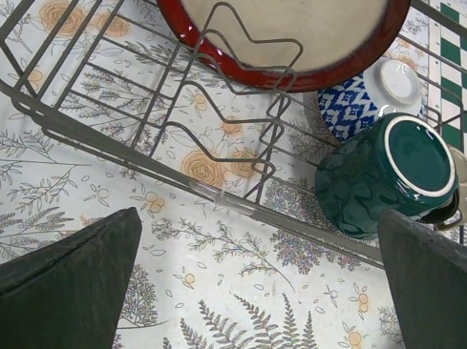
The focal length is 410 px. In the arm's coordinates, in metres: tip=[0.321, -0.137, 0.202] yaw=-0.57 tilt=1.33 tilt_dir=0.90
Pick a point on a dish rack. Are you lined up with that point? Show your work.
Dish rack: at (148, 119)
Where the gripper would land if lowered vertically: (156, 290)
Gap right in the image ≈ -0.023 m
Gap up in the image ≈ 0.142 m
Image right, in the arm's axes = (cos(yaw), sin(yaw)) = (cos(-0.57), sin(-0.57)) = (0.842, -0.540)
Image up, in the arm's axes = (-sin(yaw), cos(yaw)) = (0.540, 0.842)
Move = gap right * image right + gap up * image up = -0.023 * (0.842, -0.540) + 0.142 * (0.540, 0.842) = (0.057, 0.132) m
New position = tip + move = (0.321, -0.137) + (0.057, 0.132) = (0.378, -0.005) m
Length of the move = sqrt(0.057^2 + 0.132^2) = 0.144 m
Lined up (within 0.02 m)? 0.144 >= 0.02, so no
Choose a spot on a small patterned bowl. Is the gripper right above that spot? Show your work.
Small patterned bowl: at (382, 92)
Where the gripper would land if lowered vertically: (156, 290)
Gap right in the image ≈ 0.170 m
Gap up in the image ≈ 0.177 m
Image right, in the arm's axes = (cos(yaw), sin(yaw)) = (cos(-0.57), sin(-0.57)) = (0.842, -0.540)
Image up, in the arm's axes = (-sin(yaw), cos(yaw)) = (0.540, 0.842)
Move = gap right * image right + gap up * image up = 0.170 * (0.842, -0.540) + 0.177 * (0.540, 0.842) = (0.239, 0.057) m
New position = tip + move = (0.321, -0.137) + (0.239, 0.057) = (0.560, -0.080) m
Length of the move = sqrt(0.239^2 + 0.057^2) = 0.246 m
Lined up (within 0.02 m)? 0.246 >= 0.02, so no
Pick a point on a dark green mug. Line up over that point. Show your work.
Dark green mug: at (387, 172)
Where the gripper would land if lowered vertically: (156, 290)
Gap right in the image ≈ 0.137 m
Gap up in the image ≈ 0.077 m
Image right, in the arm's axes = (cos(yaw), sin(yaw)) = (cos(-0.57), sin(-0.57)) = (0.842, -0.540)
Image up, in the arm's axes = (-sin(yaw), cos(yaw)) = (0.540, 0.842)
Move = gap right * image right + gap up * image up = 0.137 * (0.842, -0.540) + 0.077 * (0.540, 0.842) = (0.157, -0.009) m
New position = tip + move = (0.321, -0.137) + (0.157, -0.009) = (0.478, -0.146) m
Length of the move = sqrt(0.157^2 + (-0.009)^2) = 0.157 m
Lined up to begin with (within 0.02 m)? 0.157 >= 0.02, so no
